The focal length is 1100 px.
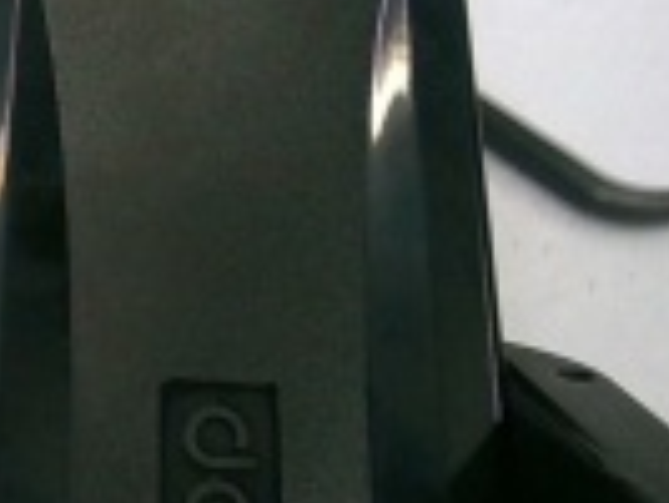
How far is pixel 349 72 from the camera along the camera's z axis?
9.4cm

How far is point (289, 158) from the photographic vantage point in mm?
89

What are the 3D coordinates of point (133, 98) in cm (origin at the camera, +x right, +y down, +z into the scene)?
(-1.6, -1.2, 8.8)

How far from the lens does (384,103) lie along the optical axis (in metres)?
0.094

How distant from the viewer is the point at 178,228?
85 mm

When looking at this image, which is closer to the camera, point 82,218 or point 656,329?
point 82,218

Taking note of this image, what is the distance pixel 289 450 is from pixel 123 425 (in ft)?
0.041

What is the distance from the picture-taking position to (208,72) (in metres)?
0.090

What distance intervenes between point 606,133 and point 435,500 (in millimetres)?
93

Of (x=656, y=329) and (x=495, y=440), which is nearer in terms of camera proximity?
(x=495, y=440)

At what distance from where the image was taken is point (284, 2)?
0.095 meters

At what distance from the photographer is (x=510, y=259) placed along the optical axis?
15.3 cm

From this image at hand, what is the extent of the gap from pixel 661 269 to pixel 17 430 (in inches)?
4.23

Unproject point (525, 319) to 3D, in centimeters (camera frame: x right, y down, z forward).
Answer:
(2.4, 0.9, 15.1)

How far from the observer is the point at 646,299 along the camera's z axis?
0.519 ft
